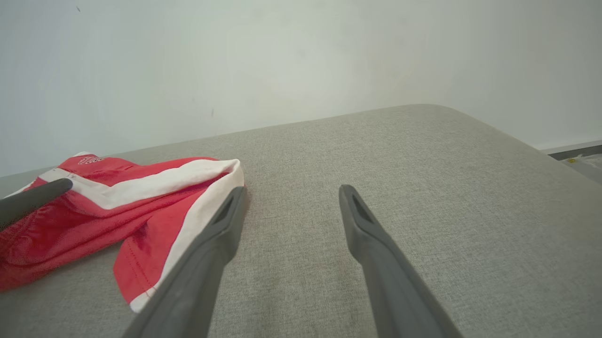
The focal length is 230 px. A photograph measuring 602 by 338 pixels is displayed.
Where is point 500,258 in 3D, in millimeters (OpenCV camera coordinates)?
(145, 52, 164)

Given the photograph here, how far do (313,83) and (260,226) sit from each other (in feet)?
1.475

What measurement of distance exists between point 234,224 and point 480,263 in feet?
0.580

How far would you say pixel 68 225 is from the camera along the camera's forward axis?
0.192m

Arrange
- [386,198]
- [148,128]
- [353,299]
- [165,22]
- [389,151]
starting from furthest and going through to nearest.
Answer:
[148,128] → [165,22] → [389,151] → [386,198] → [353,299]

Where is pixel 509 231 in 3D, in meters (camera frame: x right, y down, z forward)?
(0.168, 0.036, 0.182)

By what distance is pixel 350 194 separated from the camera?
10.4cm

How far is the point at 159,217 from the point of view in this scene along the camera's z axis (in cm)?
18.4

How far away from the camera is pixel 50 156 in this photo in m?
0.565

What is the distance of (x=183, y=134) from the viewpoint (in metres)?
0.580

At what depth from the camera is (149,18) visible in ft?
1.463

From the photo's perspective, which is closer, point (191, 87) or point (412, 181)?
point (412, 181)

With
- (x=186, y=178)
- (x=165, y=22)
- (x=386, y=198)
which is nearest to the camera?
(x=186, y=178)

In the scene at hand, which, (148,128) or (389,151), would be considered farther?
(148,128)

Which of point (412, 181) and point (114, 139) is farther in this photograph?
point (114, 139)

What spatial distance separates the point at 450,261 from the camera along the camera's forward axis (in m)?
0.167

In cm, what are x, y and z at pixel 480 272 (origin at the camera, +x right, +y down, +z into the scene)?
(12.5, 6.0, 15.8)

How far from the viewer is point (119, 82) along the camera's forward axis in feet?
1.642

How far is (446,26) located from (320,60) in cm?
29.7

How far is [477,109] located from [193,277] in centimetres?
80.0

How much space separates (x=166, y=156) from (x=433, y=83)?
62.5cm

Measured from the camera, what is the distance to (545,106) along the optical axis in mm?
641

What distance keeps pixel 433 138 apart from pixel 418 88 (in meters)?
0.345
